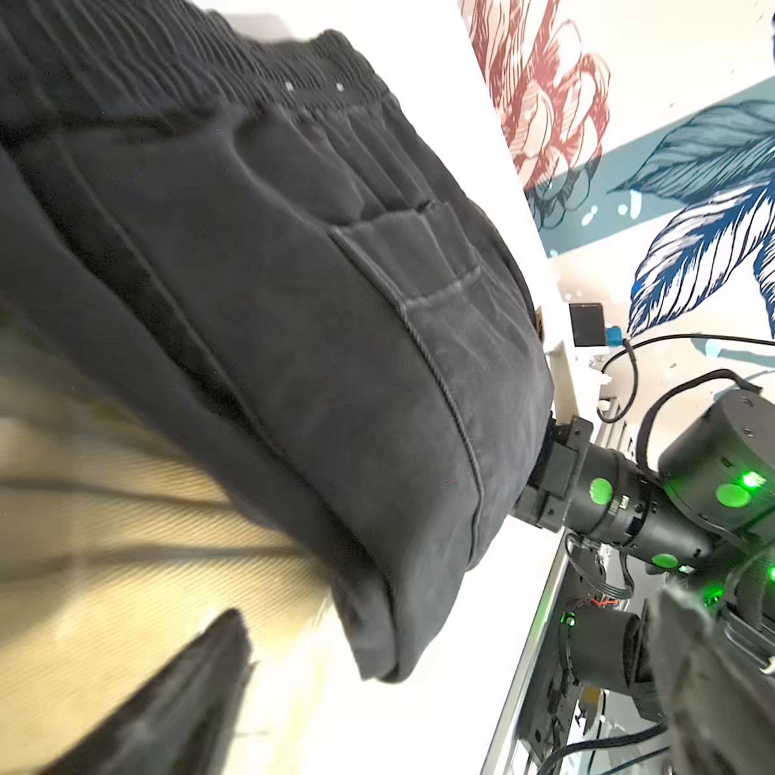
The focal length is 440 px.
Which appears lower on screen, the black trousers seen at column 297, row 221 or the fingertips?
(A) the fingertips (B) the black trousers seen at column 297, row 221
(A)

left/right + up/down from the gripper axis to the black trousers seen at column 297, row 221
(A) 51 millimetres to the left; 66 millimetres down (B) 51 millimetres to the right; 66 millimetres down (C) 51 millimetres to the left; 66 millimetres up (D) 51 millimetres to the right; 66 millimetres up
(C)

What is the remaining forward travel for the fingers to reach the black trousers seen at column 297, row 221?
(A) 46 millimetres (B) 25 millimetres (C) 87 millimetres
(C)

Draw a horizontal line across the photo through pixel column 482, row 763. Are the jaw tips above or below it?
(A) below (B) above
(B)

